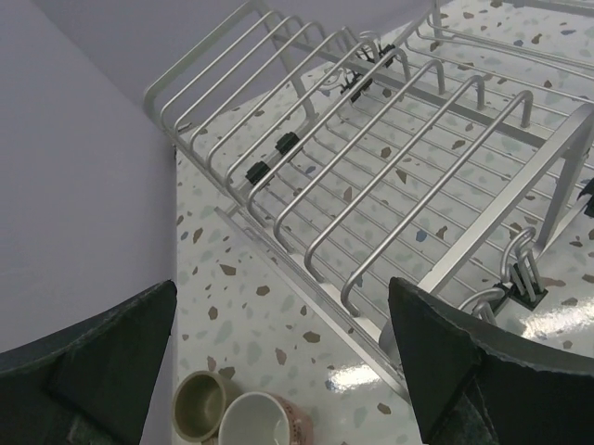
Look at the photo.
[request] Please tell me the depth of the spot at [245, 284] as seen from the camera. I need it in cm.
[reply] 48.1
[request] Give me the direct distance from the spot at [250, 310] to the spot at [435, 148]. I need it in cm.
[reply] 31.6
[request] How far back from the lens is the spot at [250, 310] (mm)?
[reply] 460
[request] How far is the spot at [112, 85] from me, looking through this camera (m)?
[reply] 0.625
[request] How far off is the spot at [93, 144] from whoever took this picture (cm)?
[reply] 52.5
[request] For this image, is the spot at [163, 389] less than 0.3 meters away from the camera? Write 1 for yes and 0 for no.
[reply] 0
